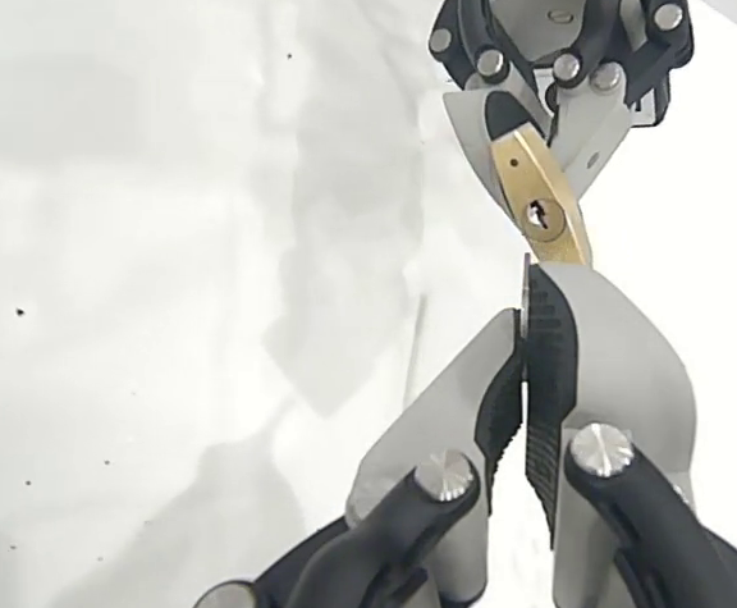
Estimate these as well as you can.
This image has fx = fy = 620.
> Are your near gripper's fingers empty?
No, they are pinching a thin, flat metal piece.
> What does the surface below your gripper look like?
White, with a few dark specks
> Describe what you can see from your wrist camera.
Two robot grippers with grey fingers and black pads meet over a white surface. The far gripper holds a brass-coloured lock with a round keyhole, while the near one grips a thin, flat metal piece close to it. Soft shadows and a few dark specks show on the surface.
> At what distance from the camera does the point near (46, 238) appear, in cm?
about 25.2 centimeters
